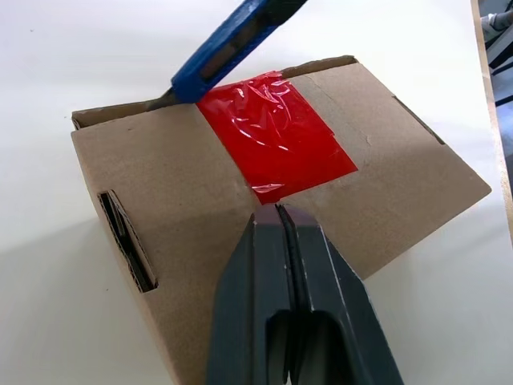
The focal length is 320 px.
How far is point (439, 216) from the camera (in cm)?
12.4
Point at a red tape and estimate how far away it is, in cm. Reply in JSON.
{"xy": [285, 151], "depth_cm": 12.7}
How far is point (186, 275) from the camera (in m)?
0.090
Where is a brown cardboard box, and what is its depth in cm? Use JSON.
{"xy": [173, 200], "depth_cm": 10.4}
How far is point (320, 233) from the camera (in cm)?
7.3
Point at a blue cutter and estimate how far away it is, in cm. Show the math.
Pixel: (257, 18)
Edges: (210, 37), (235, 64)
Size in pixels = √((235 − 210)² + (64 − 37)²) = 37 px
Actual size ≈ 1.4 cm
Depth = focal length × actual size ÷ size in pixels = 320 × 1.4 ÷ 37 = 12.1 cm
